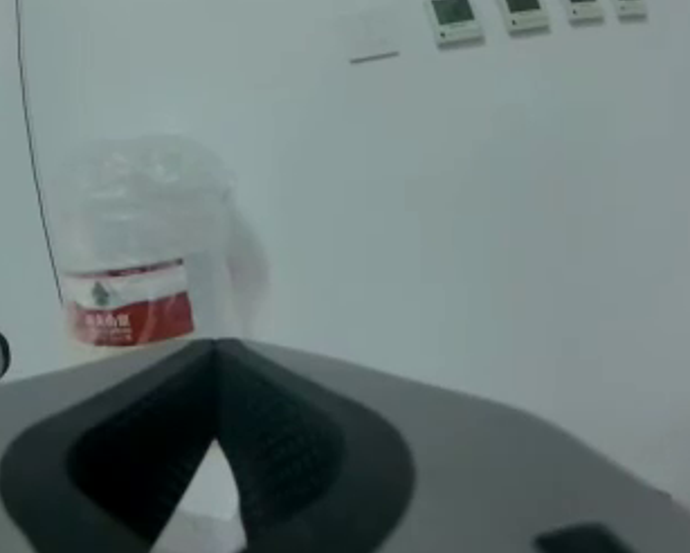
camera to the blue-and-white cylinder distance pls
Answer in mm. There isn't a blue-and-white cylinder in this view.
Is the bottle nearer the camera than the spot at 347,282, or is it the reverse? It looks like the bottle is nearer.
